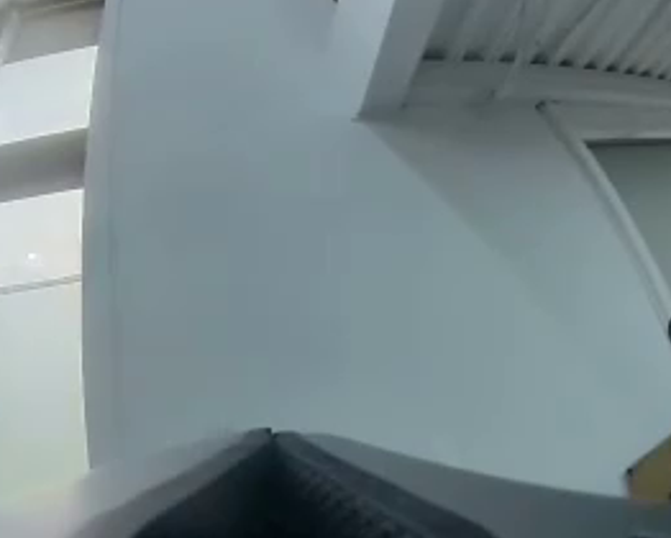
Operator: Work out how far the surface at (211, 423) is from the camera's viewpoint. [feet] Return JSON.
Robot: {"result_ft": 3.5}
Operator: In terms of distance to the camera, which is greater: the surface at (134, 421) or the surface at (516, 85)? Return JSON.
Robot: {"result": "surface at (516, 85)"}
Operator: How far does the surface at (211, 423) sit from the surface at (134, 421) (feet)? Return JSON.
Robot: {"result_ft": 0.8}
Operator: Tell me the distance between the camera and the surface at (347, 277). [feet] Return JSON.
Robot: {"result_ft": 4.4}
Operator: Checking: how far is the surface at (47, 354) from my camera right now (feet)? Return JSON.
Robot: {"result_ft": 4.2}
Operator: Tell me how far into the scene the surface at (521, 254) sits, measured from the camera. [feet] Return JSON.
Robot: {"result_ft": 5.1}
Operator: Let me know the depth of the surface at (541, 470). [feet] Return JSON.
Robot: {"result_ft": 4.0}
